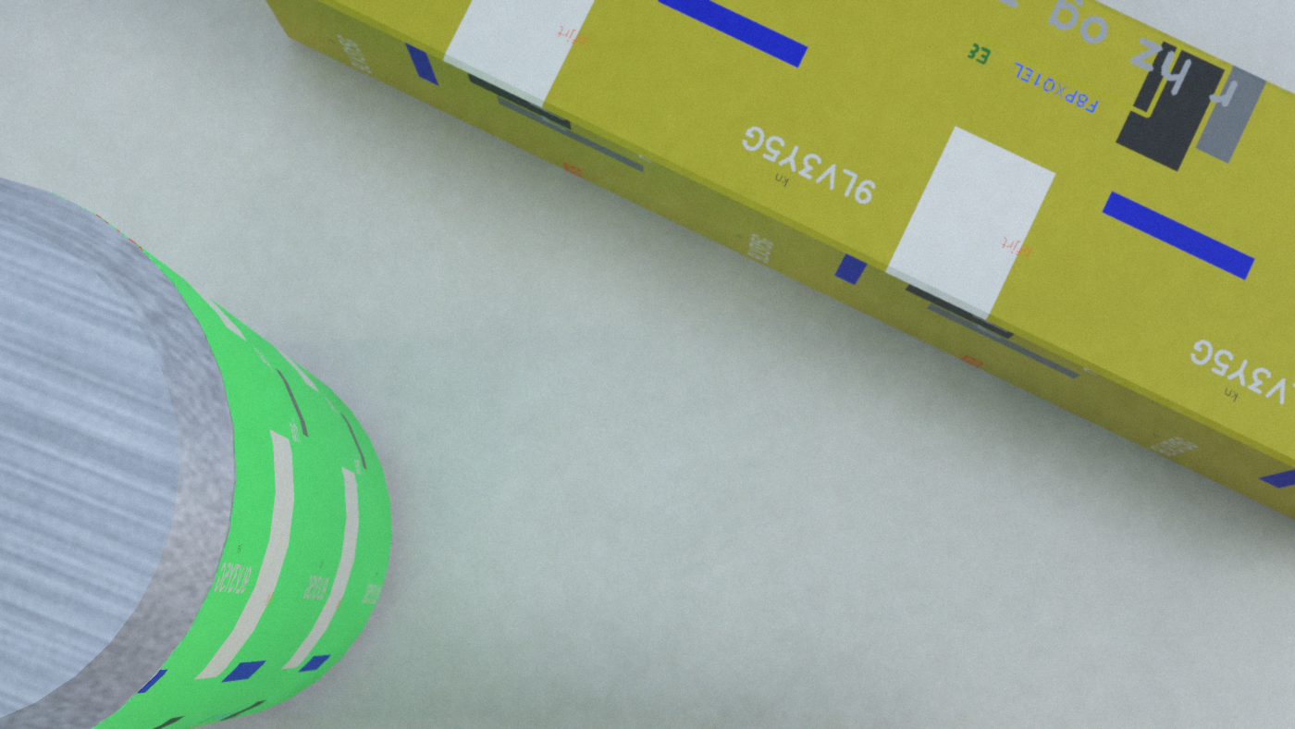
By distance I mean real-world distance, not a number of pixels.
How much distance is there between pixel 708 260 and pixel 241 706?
9.7 centimetres

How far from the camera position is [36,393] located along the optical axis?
200 millimetres

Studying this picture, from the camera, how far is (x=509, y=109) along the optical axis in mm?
313

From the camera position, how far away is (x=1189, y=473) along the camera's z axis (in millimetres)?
334

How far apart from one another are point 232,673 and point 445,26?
9.7 cm

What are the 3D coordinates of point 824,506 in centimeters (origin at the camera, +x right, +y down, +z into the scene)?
(2.5, 2.0, 33.3)

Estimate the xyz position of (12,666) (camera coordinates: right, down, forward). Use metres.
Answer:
(-0.054, 0.025, 0.198)

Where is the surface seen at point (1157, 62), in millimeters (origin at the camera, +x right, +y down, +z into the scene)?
(65, -39, 301)

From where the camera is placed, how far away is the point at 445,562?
0.332 metres

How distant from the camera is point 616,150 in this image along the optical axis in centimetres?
30.5

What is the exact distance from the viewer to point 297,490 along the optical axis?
0.787 feet

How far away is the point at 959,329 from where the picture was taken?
31.3 cm

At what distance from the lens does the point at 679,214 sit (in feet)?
1.078

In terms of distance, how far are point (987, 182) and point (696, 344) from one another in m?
0.055

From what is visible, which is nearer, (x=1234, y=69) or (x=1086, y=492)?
(x=1234, y=69)

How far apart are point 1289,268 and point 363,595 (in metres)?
0.127

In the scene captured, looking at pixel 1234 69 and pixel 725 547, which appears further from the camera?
pixel 725 547

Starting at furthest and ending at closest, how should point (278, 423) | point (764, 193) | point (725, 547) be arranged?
point (725, 547) → point (764, 193) → point (278, 423)

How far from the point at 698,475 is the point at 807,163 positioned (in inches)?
2.18

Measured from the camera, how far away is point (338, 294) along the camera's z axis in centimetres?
33.7

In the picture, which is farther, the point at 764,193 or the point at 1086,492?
the point at 1086,492

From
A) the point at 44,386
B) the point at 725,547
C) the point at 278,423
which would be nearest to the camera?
the point at 44,386
